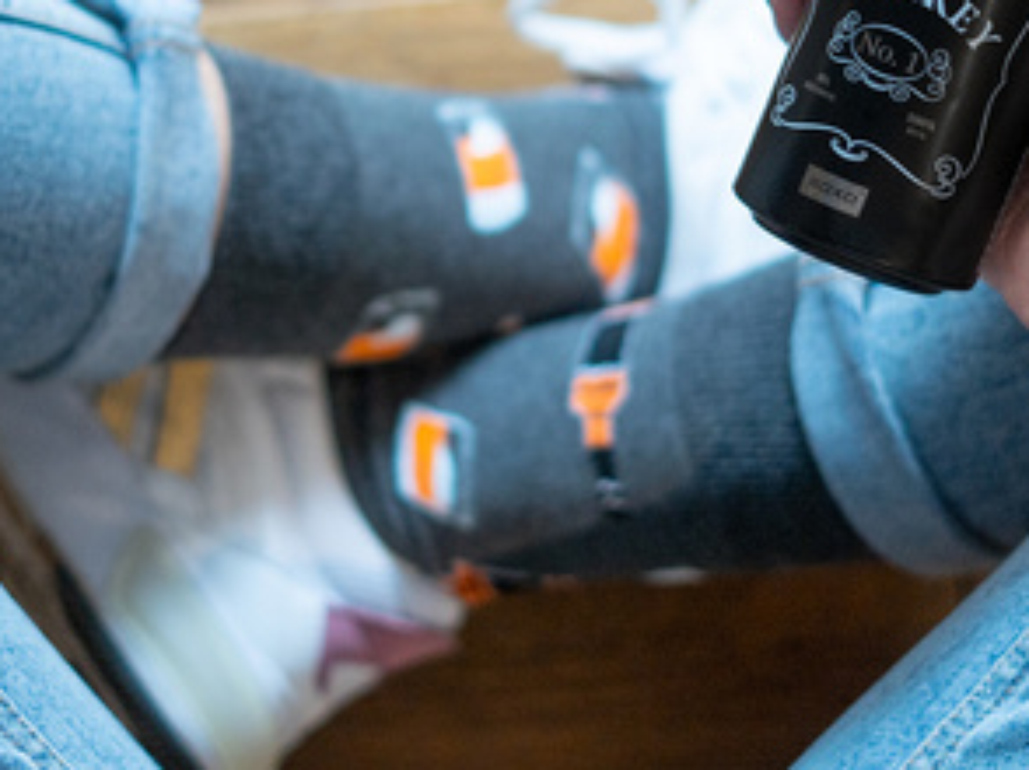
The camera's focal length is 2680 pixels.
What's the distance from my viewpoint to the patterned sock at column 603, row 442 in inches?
Estimated at 35.1 inches.

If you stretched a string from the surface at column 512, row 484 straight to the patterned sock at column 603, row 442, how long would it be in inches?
That's roughly 1.4 inches.

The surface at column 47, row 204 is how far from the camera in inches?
31.4 inches from the camera.

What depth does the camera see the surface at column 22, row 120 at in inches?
It's 31.3 inches away.

